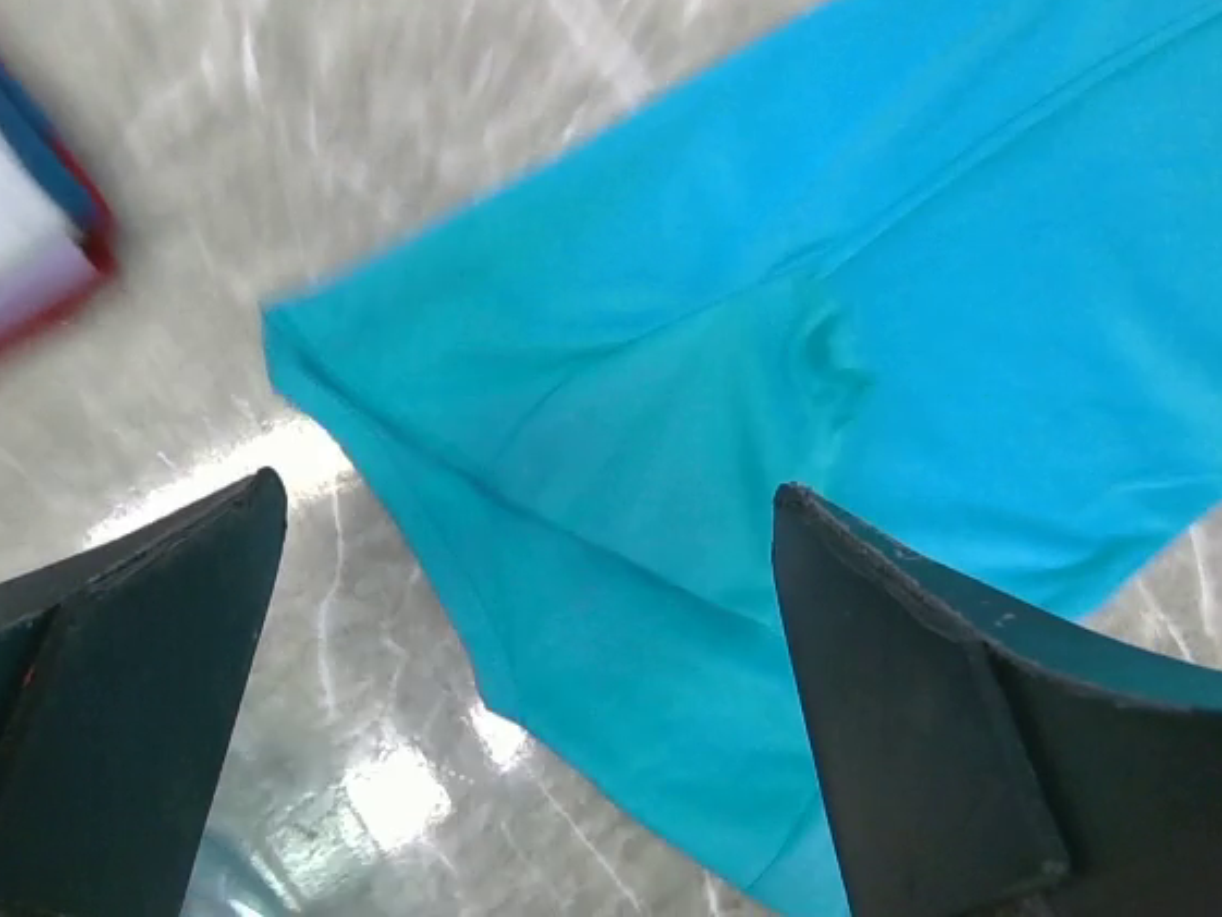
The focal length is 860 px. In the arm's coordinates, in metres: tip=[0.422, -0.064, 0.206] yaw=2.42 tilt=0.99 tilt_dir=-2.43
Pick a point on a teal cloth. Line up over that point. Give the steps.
Teal cloth: at (918, 262)
Going straight down, the gripper lands at: (438, 489)
Error right in the image ~ 0.220 m
Error up in the image ~ 0.109 m
Image right, in the arm's axes = (cos(yaw), sin(yaw)) = (cos(2.42), sin(2.42)) = (-0.751, 0.661)
Image up, in the arm's axes = (-sin(yaw), cos(yaw)) = (-0.661, -0.751)
Move = error right * image right + error up * image up = 0.220 * (-0.751, 0.661) + 0.109 * (-0.661, -0.751) = (-0.237, 0.064) m
Goal = tip + move = (0.422, -0.064) + (-0.237, 0.064) = (0.185, 0.000) m
Length of the move = sqrt((-0.237)**2 + 0.064**2) = 0.245 m
Lined up already (within 0.02 m)? 0.245 >= 0.02, so no
